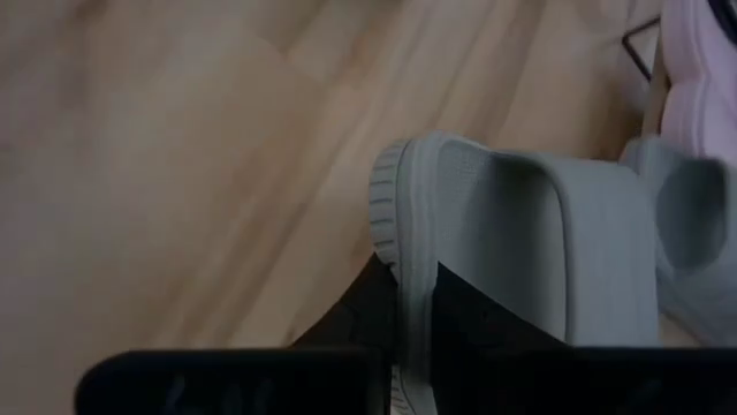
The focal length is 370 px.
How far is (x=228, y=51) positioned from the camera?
0.167 m

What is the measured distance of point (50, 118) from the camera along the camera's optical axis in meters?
0.130

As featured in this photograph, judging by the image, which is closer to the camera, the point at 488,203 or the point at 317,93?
the point at 488,203

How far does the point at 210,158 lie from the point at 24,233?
6.6cm

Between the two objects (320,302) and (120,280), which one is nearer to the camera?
(120,280)

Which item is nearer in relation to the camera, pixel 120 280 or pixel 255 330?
pixel 120 280

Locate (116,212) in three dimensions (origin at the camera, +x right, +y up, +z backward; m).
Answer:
(-0.095, 0.000, -0.137)

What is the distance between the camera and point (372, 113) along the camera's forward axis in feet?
0.673

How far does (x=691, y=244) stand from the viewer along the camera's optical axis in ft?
0.748

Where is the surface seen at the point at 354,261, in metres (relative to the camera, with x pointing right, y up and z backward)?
(-0.009, -0.025, -0.187)

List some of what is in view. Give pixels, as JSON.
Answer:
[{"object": "strap", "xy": [563, 241]}]

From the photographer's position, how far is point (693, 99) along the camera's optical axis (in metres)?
0.270

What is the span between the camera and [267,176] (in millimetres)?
169

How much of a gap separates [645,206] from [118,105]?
8.26 inches

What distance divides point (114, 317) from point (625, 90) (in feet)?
1.535

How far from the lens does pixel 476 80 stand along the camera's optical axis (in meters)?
0.257

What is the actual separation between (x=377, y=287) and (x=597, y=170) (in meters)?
0.100

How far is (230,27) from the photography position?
17.0 cm
